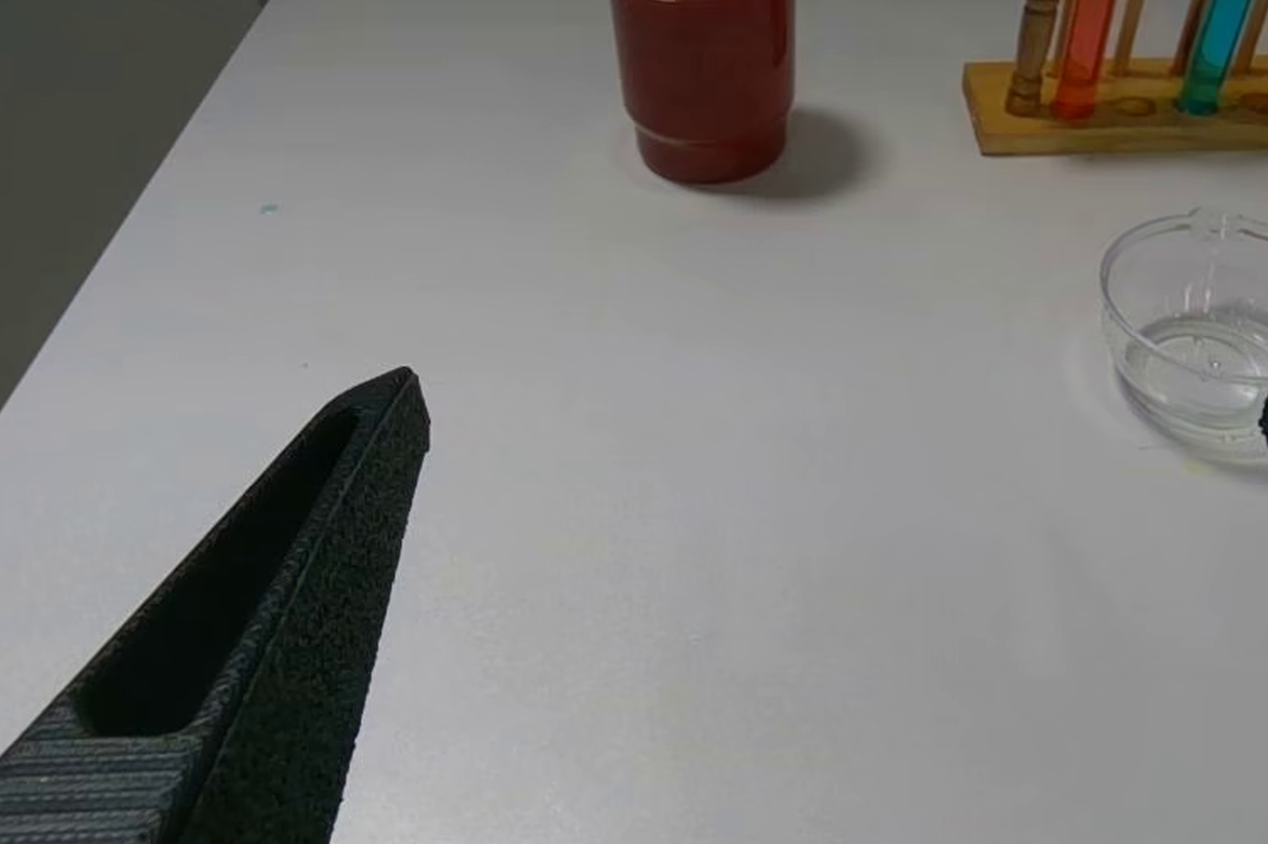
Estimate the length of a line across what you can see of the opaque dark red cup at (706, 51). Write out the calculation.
True span ≈ 7.3 cm
Opposite edges: (618, 51), (792, 51)
Span in the image = 792 − 618 = 174 px
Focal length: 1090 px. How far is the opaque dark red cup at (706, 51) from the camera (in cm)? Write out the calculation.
Distance = focal length × true span ÷ span in the image = 1090 × 7.3 ÷ 174 = 45.7 cm
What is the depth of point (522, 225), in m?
0.471
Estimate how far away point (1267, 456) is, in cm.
37.2
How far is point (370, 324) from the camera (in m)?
0.431
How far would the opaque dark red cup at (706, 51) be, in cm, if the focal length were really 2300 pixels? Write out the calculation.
Distance = focal length × true span ÷ span in the image = 2300 × 7.3 ÷ 174 = 96.5 cm
